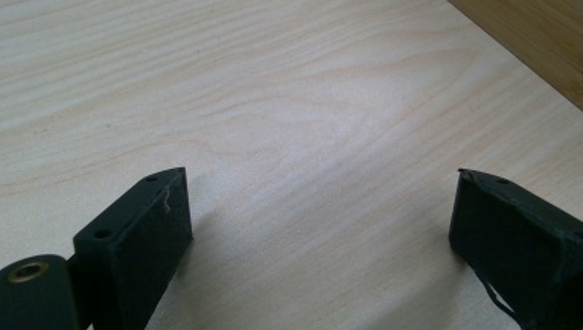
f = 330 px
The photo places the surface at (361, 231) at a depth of 10.2 centimetres.
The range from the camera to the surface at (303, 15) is 15.1 centimetres.
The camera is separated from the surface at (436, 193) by 10.7 centimetres.
